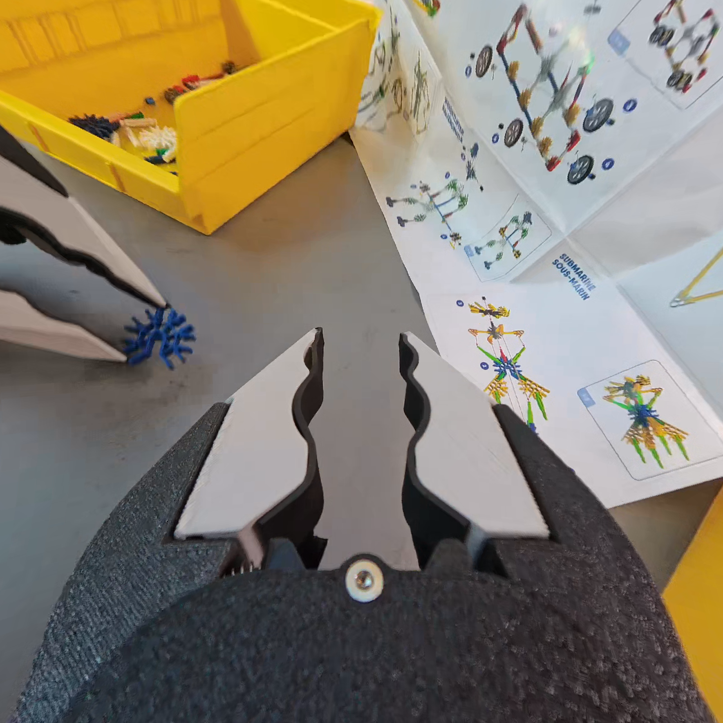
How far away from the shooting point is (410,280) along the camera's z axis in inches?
11.42

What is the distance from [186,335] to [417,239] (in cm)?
22.5

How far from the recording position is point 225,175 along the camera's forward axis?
0.26 m

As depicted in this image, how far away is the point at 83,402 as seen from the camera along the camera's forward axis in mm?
197

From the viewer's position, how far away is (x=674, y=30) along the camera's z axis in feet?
0.62

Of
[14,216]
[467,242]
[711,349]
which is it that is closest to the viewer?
[14,216]

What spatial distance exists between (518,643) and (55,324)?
0.21m

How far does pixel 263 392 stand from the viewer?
0.323ft

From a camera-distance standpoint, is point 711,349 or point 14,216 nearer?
point 14,216

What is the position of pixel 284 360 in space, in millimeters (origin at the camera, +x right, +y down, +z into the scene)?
(-26, 0, 113)

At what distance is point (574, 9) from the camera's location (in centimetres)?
21.1

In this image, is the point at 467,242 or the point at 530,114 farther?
the point at 467,242

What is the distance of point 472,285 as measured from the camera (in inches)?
11.66

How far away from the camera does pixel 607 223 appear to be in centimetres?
23.3

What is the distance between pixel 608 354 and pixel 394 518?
0.19 m

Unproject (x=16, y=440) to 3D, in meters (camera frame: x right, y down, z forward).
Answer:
(-0.190, 0.044, 0.181)

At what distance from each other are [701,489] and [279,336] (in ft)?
1.03
